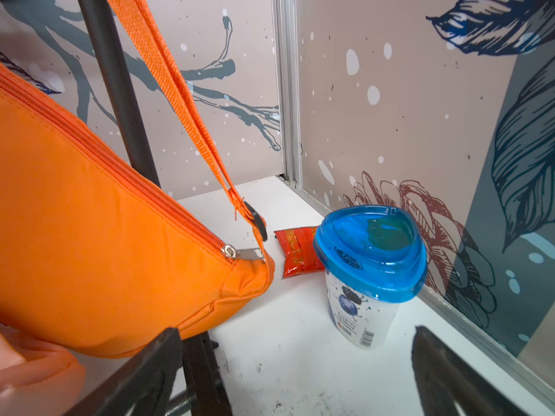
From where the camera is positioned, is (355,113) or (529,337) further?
(355,113)

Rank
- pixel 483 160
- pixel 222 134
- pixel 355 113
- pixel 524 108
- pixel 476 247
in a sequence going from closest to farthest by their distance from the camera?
pixel 524 108
pixel 483 160
pixel 476 247
pixel 355 113
pixel 222 134

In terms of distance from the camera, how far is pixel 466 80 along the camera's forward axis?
0.202 m

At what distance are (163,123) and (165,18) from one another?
0.170 metres

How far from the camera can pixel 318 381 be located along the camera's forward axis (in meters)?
0.208

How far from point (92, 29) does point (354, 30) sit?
0.978ft

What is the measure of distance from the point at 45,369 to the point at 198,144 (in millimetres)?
158

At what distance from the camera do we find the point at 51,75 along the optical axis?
406 mm

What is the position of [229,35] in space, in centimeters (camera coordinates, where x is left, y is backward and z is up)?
(9.4, -46.9, 32.0)

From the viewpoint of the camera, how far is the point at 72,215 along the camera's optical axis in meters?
0.189

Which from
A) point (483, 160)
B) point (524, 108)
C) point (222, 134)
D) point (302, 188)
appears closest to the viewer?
point (524, 108)

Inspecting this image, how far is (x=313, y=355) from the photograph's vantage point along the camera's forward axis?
0.227 metres

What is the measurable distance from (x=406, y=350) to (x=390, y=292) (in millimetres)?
106

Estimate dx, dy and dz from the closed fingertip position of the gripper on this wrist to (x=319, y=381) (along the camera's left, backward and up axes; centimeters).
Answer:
(-3.0, -11.2, -9.5)

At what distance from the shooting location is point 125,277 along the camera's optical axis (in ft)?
0.610

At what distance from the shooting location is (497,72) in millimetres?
179

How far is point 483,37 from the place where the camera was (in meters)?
0.181

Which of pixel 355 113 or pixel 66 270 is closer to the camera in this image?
pixel 66 270

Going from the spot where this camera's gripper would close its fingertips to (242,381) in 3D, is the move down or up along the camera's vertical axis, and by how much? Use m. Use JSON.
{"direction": "down", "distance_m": 0.095}

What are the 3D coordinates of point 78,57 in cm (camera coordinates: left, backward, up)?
(32.5, -40.9, 23.2)

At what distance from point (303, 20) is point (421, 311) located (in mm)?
481

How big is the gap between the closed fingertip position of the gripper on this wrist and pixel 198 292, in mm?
91

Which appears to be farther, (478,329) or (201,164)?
(201,164)

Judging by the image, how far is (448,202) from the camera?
0.844 feet

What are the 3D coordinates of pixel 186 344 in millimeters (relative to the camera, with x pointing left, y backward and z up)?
(83, -225, -118)

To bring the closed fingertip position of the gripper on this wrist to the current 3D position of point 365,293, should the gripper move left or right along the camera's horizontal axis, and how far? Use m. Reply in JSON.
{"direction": "right", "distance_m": 0.057}

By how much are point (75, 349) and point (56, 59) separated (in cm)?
42.4
